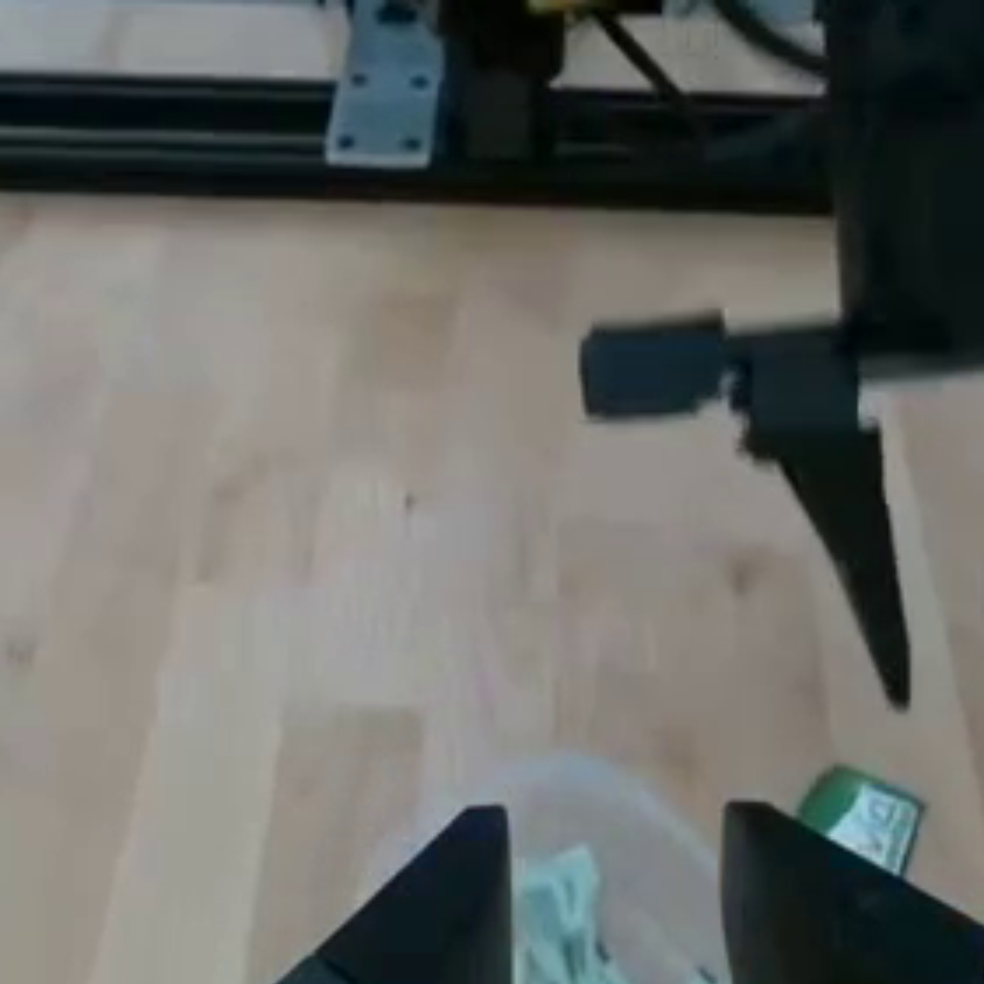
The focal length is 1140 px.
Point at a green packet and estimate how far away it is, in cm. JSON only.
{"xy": [863, 810], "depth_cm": 36.9}
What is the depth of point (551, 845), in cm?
36.5
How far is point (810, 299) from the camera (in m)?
0.516
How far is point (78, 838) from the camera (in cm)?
36.4
